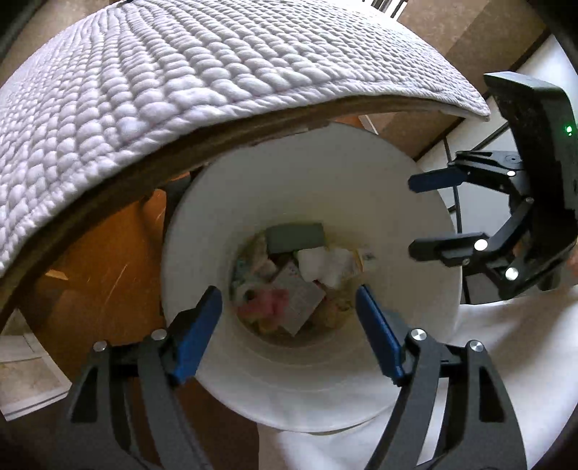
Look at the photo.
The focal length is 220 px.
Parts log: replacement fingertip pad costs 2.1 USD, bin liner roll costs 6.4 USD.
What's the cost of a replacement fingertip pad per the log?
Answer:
A replacement fingertip pad costs 2.1 USD.
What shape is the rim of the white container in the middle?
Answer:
Round, roughly circular
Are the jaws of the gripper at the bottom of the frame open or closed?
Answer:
The jaws at the bottom are open.
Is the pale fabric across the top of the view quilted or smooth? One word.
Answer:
Quilted
What depth would a depth sensor at the camera report for the spot at (290, 344)? Reply in plain English.
Answer:
9.2 inches.
I'm trying to tell which is farther from the camera, the spot at (465, 179) or the spot at (264, 262). Reply in plain English.
Answer:
the spot at (264, 262)
